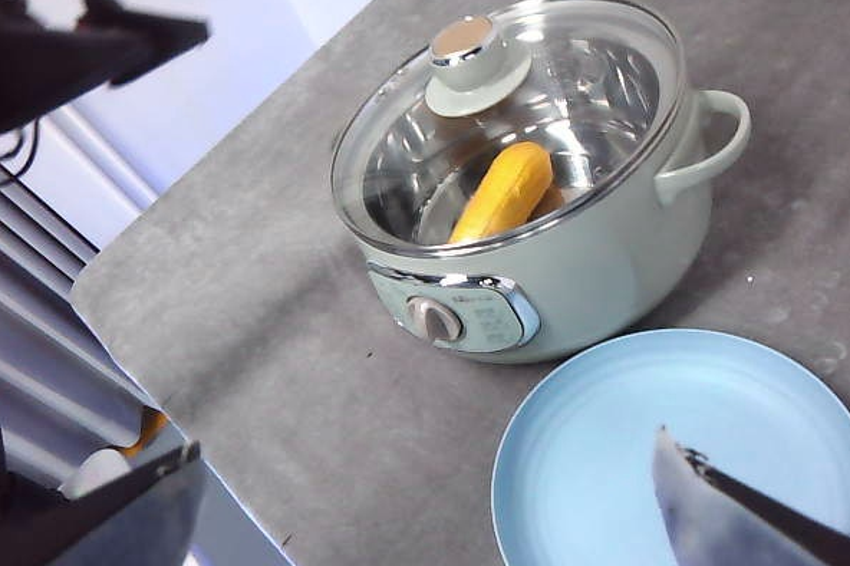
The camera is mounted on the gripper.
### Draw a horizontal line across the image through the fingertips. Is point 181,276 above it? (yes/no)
Yes.

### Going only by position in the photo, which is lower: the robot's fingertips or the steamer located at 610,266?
The robot's fingertips are lower in the photo.

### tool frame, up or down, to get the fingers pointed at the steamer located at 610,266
To aim directly at the steamer located at 610,266, the end effector must shift, in its own frame, down.

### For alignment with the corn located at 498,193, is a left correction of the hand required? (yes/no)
No.

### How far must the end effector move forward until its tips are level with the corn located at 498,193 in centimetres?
The approach depth from the fingertips to the corn located at 498,193 is about 34.7 cm.

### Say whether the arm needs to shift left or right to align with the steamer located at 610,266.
Relative to my fingers, the steamer located at 610,266 is on my right.

